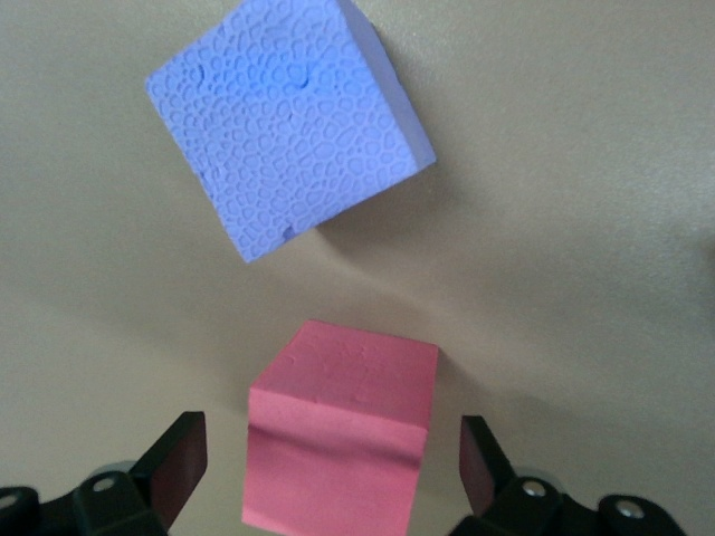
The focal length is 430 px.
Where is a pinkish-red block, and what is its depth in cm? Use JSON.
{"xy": [341, 404], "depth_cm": 13.9}
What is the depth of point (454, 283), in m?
0.178
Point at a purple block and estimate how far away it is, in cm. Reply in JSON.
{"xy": [284, 106], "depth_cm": 11.3}
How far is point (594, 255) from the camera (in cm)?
16.4
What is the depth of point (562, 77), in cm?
15.0
